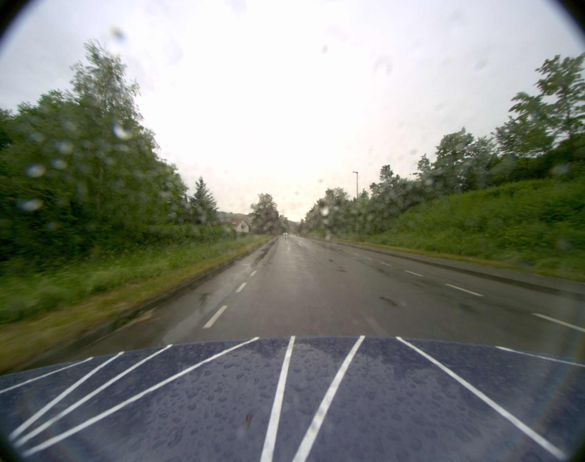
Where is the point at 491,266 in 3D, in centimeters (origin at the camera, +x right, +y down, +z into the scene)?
(711, 119, 737)

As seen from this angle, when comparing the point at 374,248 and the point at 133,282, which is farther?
the point at 374,248

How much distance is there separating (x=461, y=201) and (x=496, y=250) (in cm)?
1040

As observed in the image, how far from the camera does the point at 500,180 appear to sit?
64.0 feet

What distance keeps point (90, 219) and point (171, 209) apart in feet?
39.3

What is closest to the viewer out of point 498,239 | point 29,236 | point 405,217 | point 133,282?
point 133,282

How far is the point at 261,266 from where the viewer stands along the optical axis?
9.92 m

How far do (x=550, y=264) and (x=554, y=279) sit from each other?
64 centimetres

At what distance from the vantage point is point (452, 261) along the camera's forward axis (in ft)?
29.4

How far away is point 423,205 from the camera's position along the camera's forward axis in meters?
21.1

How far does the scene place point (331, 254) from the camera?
45.3 feet

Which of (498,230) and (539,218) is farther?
(498,230)

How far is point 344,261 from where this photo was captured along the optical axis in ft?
34.8

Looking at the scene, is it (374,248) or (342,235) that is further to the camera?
(342,235)

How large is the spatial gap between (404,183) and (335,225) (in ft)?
56.1

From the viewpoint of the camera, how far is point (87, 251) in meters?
8.12

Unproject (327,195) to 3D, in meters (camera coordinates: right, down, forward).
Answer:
(7.39, -8.32, 44.65)

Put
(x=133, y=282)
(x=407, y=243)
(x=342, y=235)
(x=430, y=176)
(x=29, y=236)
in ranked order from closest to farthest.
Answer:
(x=133, y=282), (x=29, y=236), (x=407, y=243), (x=430, y=176), (x=342, y=235)

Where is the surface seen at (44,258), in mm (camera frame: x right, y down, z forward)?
(-8005, 799, 6595)

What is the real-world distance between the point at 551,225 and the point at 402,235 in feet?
32.9

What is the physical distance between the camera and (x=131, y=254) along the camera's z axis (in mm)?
10400

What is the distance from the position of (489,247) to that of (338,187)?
3712 cm

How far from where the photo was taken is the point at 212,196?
2410cm
